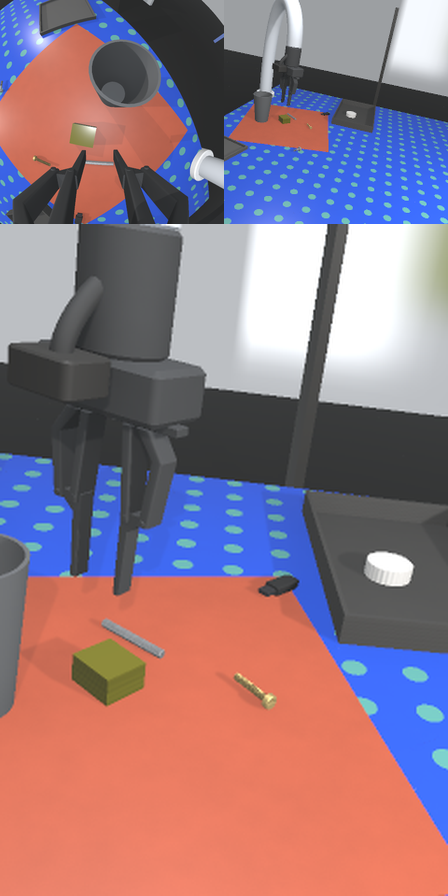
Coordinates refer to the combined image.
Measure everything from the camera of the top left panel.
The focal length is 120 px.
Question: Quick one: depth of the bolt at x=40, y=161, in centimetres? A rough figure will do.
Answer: Depth: 18 cm.

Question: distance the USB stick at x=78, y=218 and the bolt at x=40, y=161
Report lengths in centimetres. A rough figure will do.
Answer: 17 cm

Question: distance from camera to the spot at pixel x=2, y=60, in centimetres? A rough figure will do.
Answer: Its depth is about 19 cm.

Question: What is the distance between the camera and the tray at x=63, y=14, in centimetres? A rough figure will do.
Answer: Around 21 cm.

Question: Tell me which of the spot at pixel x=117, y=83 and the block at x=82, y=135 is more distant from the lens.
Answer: That's the spot at pixel x=117, y=83.

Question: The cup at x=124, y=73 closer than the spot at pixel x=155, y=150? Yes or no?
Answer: yes

